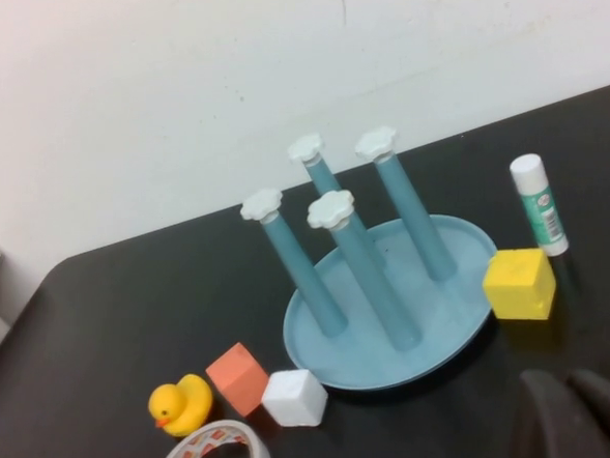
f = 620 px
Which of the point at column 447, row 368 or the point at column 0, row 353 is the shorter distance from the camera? point at column 447, row 368
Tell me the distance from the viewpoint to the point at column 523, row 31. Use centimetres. 52.2
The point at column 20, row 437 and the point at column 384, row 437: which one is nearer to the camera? point at column 384, row 437
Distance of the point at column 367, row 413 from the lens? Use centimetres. 39.1
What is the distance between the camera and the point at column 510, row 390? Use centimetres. 35.7
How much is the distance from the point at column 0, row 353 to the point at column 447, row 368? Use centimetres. 54.9
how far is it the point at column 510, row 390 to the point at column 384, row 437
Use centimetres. 7.8
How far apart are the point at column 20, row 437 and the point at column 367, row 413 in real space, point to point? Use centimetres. 35.7
